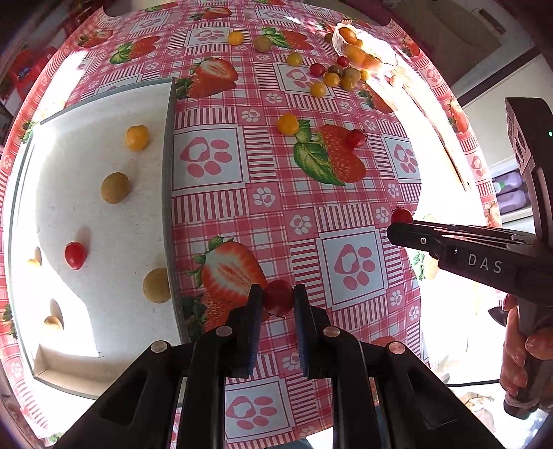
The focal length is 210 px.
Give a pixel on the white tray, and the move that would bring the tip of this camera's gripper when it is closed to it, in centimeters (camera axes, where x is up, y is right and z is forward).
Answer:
(103, 221), offset (4.8, -15.3, 0.9)

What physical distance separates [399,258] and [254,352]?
7.75 inches

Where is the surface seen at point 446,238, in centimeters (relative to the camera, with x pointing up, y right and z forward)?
(-0.2, 9.2, 9.0)

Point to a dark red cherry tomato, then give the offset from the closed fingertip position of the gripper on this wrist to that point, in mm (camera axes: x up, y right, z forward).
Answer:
[278,298], offset (0, 0, -15)

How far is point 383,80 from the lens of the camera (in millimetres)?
273

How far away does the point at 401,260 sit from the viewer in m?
0.210

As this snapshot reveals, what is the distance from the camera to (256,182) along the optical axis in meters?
0.184

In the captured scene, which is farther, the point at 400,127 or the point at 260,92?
the point at 400,127

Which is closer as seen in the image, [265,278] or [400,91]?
[265,278]

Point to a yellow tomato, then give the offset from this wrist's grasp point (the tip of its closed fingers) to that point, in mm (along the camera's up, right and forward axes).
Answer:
[137, 137], offset (121, -125, 13)

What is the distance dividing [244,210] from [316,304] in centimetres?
10.3

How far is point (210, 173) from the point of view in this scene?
175mm

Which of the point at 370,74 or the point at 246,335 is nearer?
the point at 246,335

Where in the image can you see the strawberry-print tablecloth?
(346, 214)

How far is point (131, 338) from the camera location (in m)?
0.131

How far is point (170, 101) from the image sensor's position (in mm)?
143

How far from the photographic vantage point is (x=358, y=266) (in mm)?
195

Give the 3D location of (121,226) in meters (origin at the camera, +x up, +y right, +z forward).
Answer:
(0.008, -0.132, 0.144)

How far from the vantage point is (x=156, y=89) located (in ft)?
0.494

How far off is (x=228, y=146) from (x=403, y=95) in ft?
1.131

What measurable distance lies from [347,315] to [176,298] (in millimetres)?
149
